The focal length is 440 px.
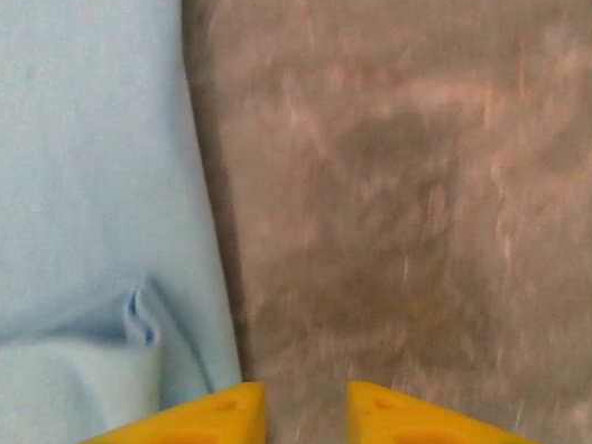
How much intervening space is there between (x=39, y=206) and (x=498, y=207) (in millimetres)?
112

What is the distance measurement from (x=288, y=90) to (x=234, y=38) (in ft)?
0.06

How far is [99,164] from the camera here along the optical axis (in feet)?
0.36

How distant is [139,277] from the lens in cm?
10.9

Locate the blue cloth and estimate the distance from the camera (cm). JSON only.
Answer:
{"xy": [54, 173], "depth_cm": 11.3}

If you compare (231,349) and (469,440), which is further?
(231,349)

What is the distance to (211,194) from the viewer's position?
0.11 metres

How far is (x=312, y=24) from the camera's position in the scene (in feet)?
0.32

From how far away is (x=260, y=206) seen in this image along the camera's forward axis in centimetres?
10.4

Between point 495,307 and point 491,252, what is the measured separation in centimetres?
1.3

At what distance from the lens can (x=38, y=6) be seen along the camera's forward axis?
0.11m

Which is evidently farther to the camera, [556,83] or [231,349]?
[231,349]

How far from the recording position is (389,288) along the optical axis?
0.328 feet

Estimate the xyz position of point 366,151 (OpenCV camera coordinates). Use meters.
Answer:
(0.016, -0.015, 0.097)

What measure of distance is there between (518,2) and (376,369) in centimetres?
8.5

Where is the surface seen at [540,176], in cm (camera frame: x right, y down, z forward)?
(5.1, -0.9, 9.1)

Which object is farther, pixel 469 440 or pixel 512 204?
pixel 512 204

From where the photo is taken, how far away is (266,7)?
3.83 inches
